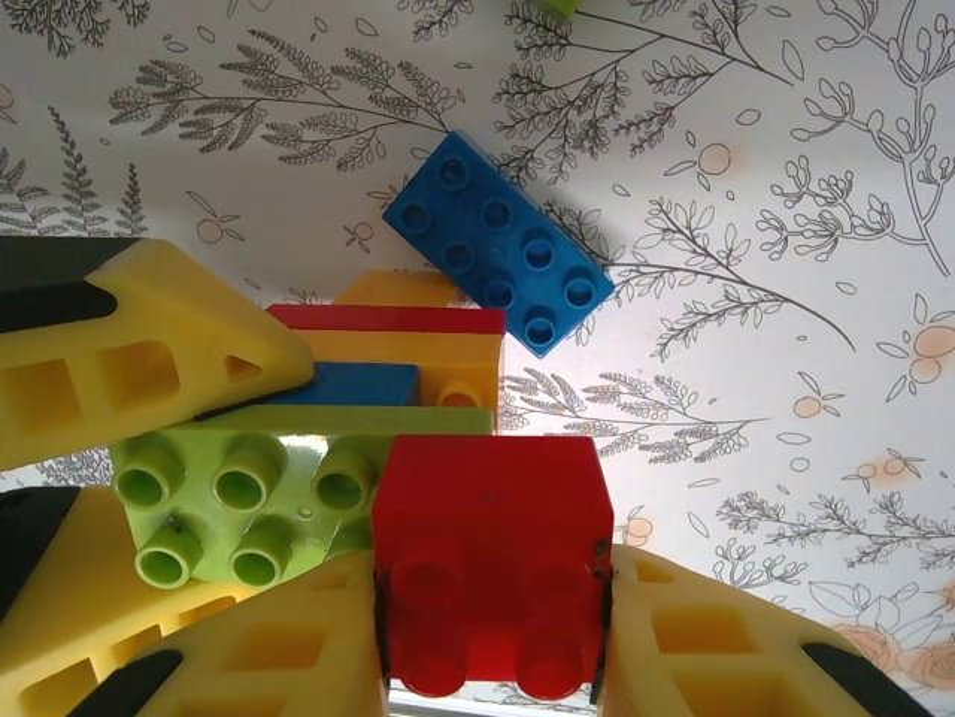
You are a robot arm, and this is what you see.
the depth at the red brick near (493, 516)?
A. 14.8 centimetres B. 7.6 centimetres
B
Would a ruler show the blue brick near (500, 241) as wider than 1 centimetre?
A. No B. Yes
B
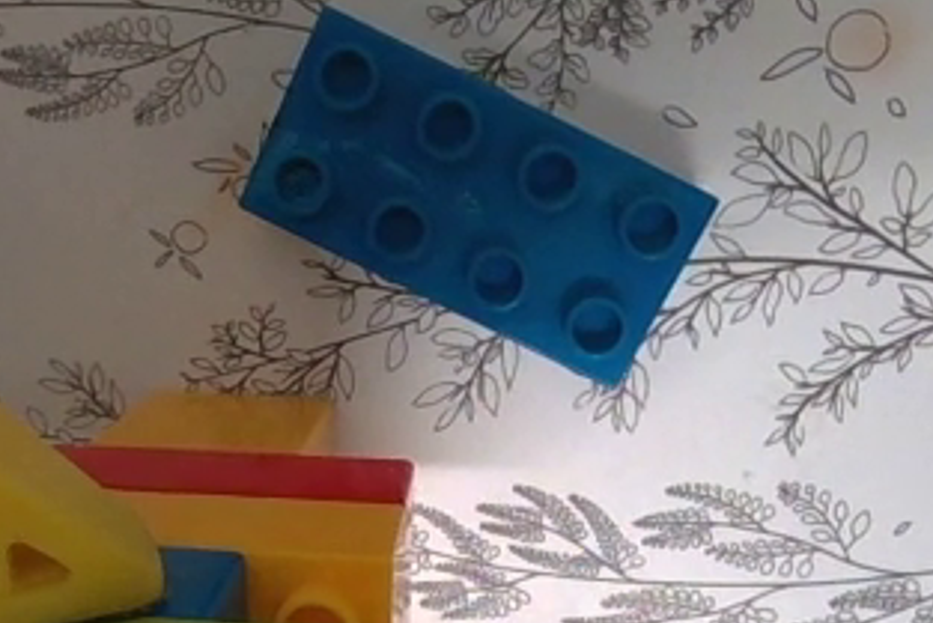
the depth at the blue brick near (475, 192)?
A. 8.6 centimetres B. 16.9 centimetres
B
